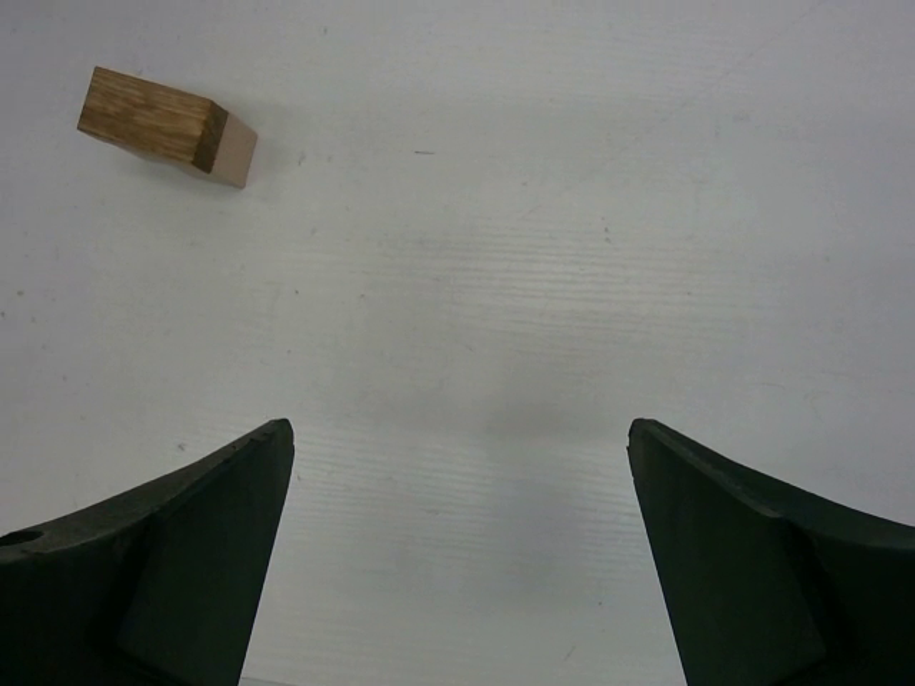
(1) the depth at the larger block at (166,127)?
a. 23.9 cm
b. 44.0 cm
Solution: a. 23.9 cm
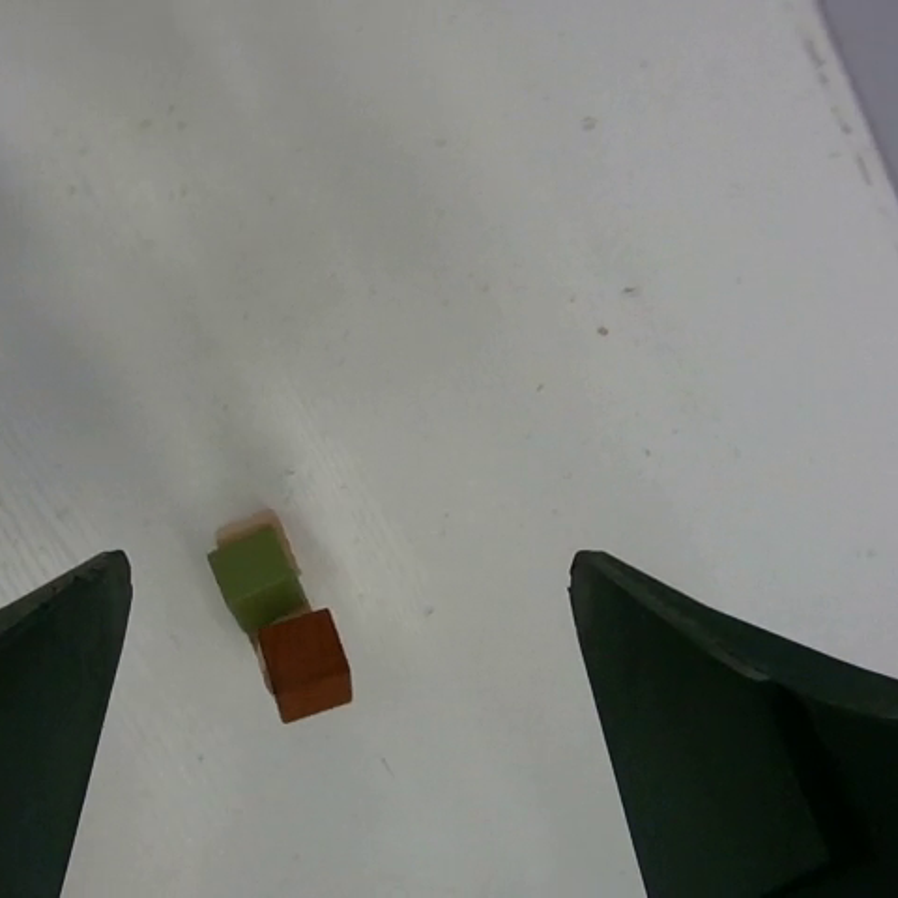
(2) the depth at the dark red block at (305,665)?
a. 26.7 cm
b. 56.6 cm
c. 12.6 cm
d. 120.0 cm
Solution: a. 26.7 cm
